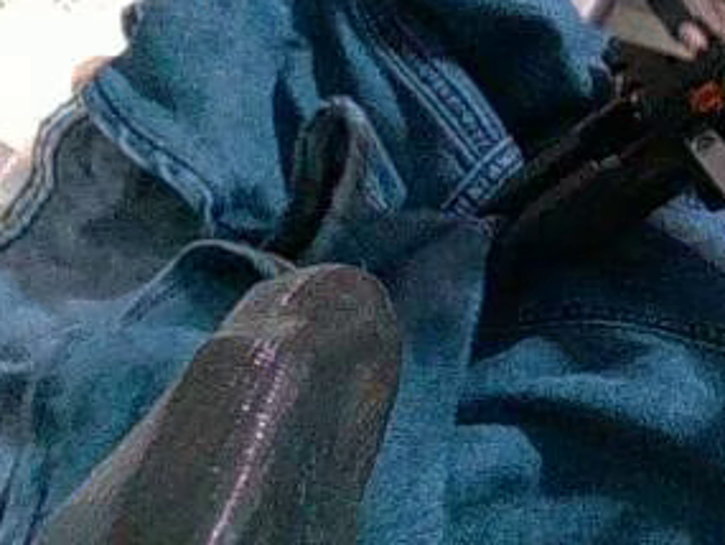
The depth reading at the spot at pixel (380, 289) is 10.0 centimetres.
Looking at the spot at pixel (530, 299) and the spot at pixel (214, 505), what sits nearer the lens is the spot at pixel (214, 505).
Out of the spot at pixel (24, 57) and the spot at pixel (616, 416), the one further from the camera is the spot at pixel (24, 57).
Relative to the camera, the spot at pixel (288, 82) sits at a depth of 33.4 centimetres.
